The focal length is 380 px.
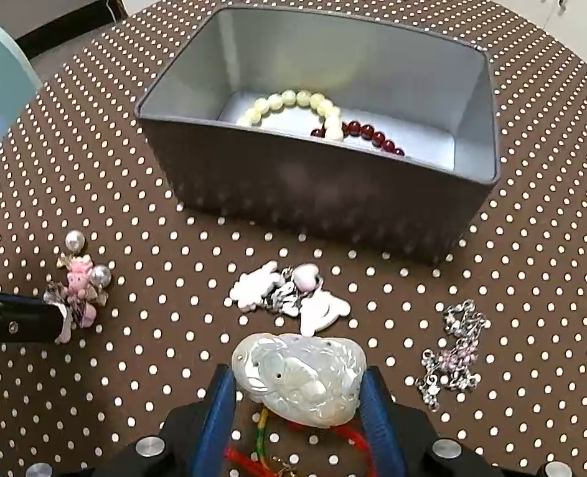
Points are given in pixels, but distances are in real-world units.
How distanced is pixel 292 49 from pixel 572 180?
0.20 m

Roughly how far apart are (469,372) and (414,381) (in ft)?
0.09

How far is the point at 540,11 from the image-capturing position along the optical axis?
0.79m

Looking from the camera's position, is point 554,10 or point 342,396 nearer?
point 342,396

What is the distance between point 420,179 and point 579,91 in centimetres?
26.7

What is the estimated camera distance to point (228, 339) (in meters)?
0.17

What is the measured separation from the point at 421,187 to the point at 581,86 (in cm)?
27.6

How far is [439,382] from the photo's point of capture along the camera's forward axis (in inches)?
6.02

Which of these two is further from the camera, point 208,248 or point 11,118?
point 11,118

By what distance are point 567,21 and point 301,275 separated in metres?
1.09

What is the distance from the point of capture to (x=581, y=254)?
7.15 inches

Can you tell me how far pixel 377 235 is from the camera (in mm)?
173

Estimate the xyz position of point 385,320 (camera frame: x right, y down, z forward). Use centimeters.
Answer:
(4.2, 3.7, 16.8)

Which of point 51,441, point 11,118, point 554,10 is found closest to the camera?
point 51,441

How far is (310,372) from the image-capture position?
11.5cm

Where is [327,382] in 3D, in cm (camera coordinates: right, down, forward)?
(1.0, 4.4, 11.3)

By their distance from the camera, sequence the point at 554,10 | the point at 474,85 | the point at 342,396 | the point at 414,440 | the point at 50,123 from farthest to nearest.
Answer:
the point at 554,10
the point at 50,123
the point at 474,85
the point at 342,396
the point at 414,440

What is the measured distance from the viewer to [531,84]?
0.829 ft

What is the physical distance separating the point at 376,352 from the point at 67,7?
2288mm

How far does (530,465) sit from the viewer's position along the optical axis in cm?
13.0

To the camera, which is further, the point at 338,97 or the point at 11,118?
the point at 11,118

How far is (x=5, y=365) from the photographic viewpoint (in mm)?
160

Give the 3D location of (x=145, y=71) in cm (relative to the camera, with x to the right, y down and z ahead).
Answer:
(-11.5, -13.4, 26.7)
